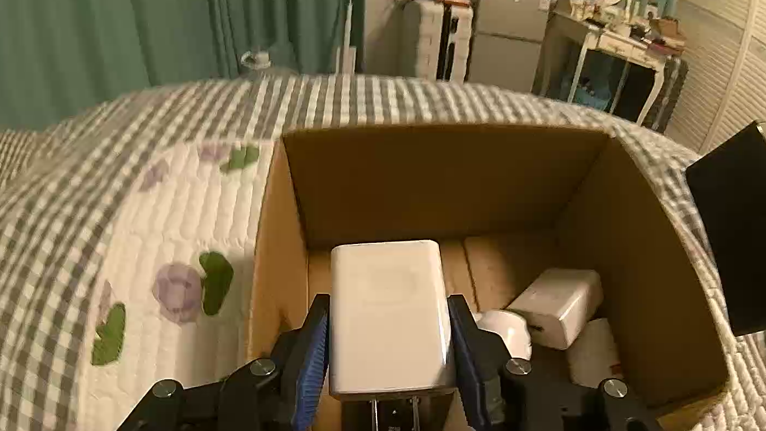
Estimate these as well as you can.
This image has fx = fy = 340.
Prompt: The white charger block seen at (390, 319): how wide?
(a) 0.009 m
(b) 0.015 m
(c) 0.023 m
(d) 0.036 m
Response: (d)

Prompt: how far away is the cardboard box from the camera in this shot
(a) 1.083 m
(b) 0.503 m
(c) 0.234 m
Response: (c)

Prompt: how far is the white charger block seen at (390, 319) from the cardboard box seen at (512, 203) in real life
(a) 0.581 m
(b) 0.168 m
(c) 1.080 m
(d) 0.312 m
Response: (b)

